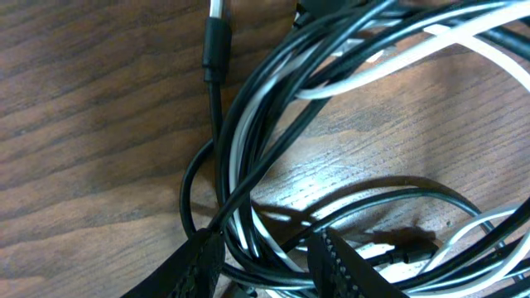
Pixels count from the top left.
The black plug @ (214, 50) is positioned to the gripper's left.
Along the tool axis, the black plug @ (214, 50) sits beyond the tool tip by 36 millimeters.
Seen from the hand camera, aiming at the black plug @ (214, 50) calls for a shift up.
